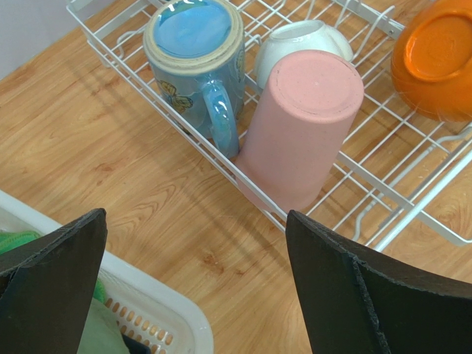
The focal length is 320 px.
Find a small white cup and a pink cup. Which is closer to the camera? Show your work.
Small white cup: pixel (305, 35), depth ≈ 29.0 cm
Pink cup: pixel (311, 97), depth ≈ 20.2 cm
Depths: 20.2 < 29.0
Closer to the camera: pink cup
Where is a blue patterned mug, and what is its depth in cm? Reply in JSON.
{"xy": [193, 45], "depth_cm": 25.2}
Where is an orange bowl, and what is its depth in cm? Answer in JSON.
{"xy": [449, 55], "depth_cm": 25.8}
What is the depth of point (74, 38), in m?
0.50
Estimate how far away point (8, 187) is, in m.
0.42
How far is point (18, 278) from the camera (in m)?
0.08
